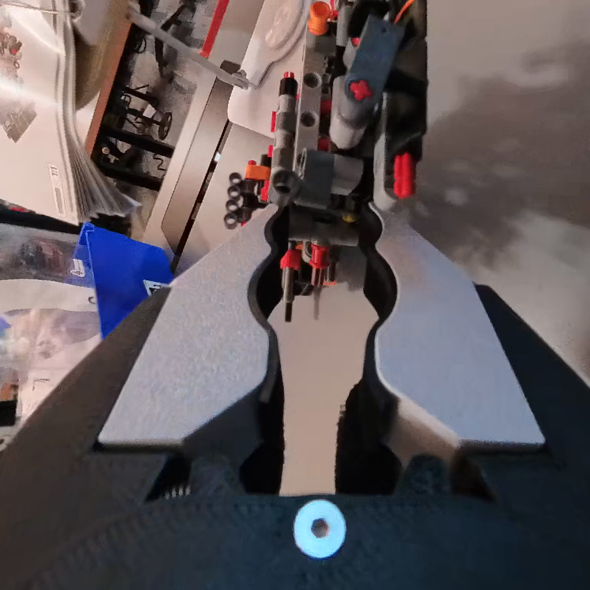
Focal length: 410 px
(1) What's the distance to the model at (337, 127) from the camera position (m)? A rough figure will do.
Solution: 0.10 meters from the camera.
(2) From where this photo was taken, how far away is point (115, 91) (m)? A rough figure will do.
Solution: 1.56 meters or so.
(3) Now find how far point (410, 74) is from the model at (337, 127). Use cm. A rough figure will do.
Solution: Close to 2 centimeters.
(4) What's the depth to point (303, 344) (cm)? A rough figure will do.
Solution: Roughly 31 centimeters from the viewpoint.
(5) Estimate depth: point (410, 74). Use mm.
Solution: Approximately 89 millimeters.
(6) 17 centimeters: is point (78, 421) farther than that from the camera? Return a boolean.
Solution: false
